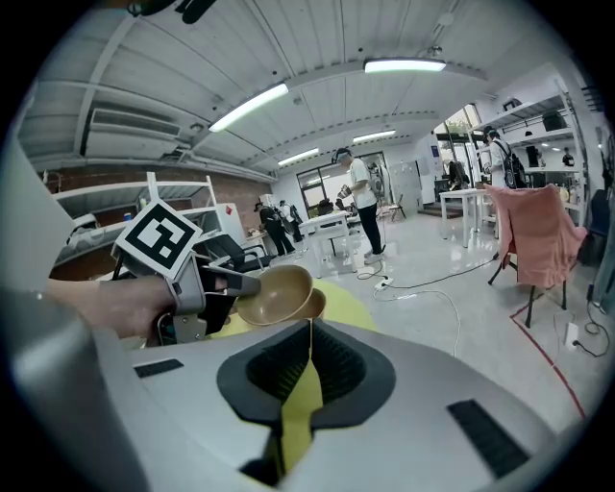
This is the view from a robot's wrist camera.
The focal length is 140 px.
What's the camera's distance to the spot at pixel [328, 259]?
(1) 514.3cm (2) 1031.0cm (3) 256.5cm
3
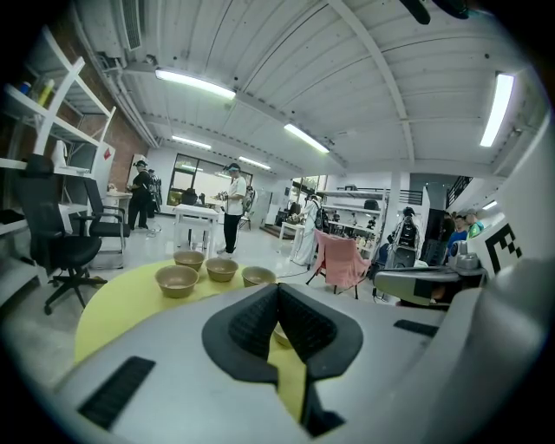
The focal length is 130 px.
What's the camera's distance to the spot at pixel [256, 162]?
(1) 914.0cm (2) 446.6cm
2
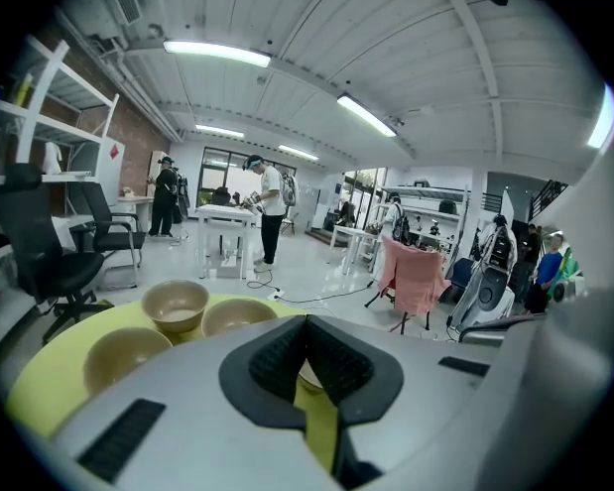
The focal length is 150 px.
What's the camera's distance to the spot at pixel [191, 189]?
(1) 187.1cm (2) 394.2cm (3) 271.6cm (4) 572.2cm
2
